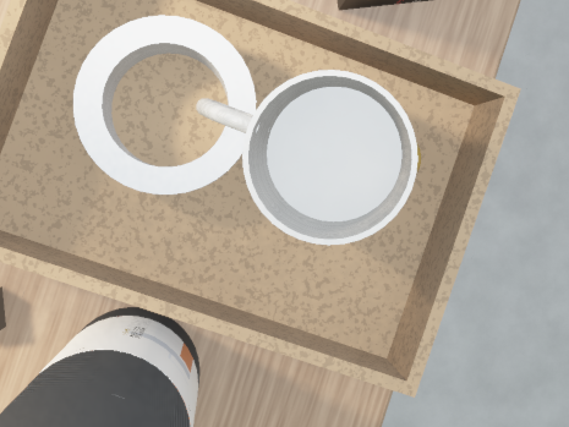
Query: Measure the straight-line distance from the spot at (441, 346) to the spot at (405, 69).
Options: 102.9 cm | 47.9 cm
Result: 102.9 cm
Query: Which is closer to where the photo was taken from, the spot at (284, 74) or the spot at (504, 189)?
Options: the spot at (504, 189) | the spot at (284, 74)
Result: the spot at (284, 74)
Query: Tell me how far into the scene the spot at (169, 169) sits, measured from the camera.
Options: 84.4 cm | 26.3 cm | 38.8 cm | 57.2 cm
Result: 57.2 cm
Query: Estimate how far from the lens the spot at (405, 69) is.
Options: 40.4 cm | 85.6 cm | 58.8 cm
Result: 58.8 cm
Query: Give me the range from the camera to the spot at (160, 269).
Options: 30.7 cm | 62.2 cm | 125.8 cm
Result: 62.2 cm
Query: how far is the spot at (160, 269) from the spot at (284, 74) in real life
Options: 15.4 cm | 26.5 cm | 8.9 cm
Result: 15.4 cm
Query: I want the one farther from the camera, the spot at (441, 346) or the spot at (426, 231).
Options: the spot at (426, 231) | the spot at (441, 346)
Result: the spot at (441, 346)
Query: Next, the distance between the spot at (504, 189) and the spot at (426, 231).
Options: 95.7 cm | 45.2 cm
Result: 95.7 cm
